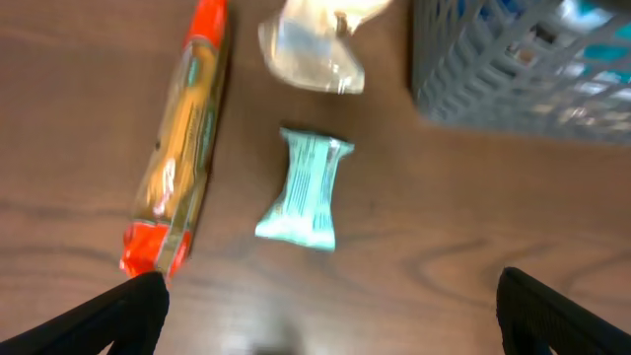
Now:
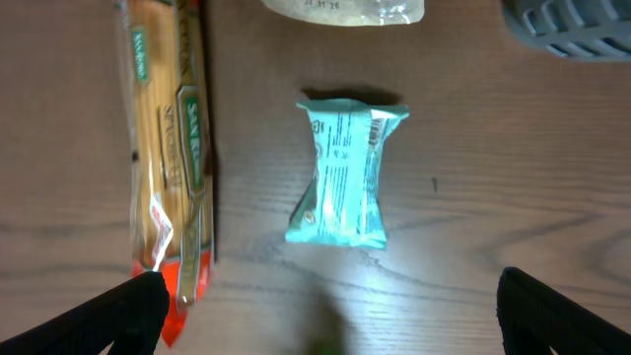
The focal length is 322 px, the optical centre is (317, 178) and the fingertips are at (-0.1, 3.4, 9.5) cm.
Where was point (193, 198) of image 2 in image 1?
[195, 178]
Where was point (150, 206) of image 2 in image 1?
[164, 169]
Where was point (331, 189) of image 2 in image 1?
[298, 187]
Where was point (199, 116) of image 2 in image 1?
[213, 124]
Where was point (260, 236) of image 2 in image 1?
[231, 235]
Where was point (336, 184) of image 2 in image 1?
[301, 185]
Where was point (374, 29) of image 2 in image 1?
[334, 96]
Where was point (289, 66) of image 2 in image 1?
[277, 111]
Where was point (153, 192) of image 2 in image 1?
[171, 158]
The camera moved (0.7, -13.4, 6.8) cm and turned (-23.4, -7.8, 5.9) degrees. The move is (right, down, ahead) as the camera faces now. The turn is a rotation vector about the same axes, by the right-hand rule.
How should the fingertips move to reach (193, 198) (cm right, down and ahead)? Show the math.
In image 1: (195, 178)
Lens distortion: small
Corrected for the turn = (195, 178) rotated by (23.4, 7.8, -5.9) degrees = (230, 53)
Parallax in y = 53 - 198 = -145 px
Pixels from centre = 53 - 178 = -125 px
Depth = (focal length × move down - pixels from centre × move ahead) / parallax = (322 × (-13.4) - (-125) × 6.8) / (-145) = (-4314.8 - (-850)) / (-145) = -3464.8 / (-145) = 23.9 cm
Right of the camera = (x - centre x) × depth / focal length = (193 - 317) × 23.9 / 322 = -9.2 cm
Down from the camera = (y - centre y) × depth / focal length = (198 - 178) × 23.9 / 322 = 1.5 cm
From the fingertips = (right, down, depth) - fingertips = (-9.2, 1.5, 23.9) - (-0.1, 3.4, 9.5) = (-9.1, -1.9, 14.4) cm
Between the fingers? no
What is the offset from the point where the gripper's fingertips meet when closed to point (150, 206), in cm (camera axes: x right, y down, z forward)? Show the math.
In image 1: (164, 169)
Lens distortion: small
Corrected for the turn = (164, 169) rotated by (23.4, 7.8, -5.9) degrees = (197, 48)
Parallax in y = 48 - 206 = -158 px
Pixels from centre = 48 - 178 = -130 px
Depth = (focal length × move down - pixels from centre × move ahead) / parallax = (322 × (-13.4) - (-130) × 6.8) / (-158) = (-4314.8 - (-884)) / (-158) = -3430.8 / (-158) = 21.7 cm
Right of the camera = (x - centre x) × depth / focal length = (150 - 317) × 21.7 / 322 = -11.3 cm
Down from the camera = (y - centre y) × depth / focal length = (206 - 178) × 21.7 / 322 = 1.9 cm
From the fingertips = (right, down, depth) - fingertips = (-11.3, 1.9, 21.7) - (-0.1, 3.4, 9.5) = (-11.2, -1.5, 12.2) cm
Between the fingers? no
